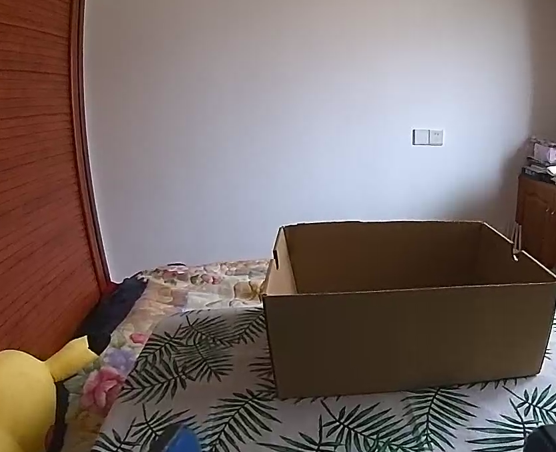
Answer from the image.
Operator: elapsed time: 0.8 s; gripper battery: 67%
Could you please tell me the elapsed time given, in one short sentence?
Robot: The elapsed time given is 0.8 s.
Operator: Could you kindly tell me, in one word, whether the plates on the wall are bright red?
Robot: White
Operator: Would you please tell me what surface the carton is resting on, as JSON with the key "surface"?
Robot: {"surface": "white cloth with green leaf print"}
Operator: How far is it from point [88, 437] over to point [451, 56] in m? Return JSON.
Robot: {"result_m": 2.32}
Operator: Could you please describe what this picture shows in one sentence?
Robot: An open, empty-looking cardboard box sits on a white cloth with a green leaf print, in a room with a plain pale wall, reddish-brown wood on the left and part of a yellow object at the lower left.
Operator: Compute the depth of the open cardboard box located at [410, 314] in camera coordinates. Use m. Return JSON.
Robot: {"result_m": 0.36}
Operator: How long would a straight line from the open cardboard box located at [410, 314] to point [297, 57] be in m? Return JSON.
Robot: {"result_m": 1.98}
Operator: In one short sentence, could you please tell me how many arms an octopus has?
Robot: An octopus has eight arms.
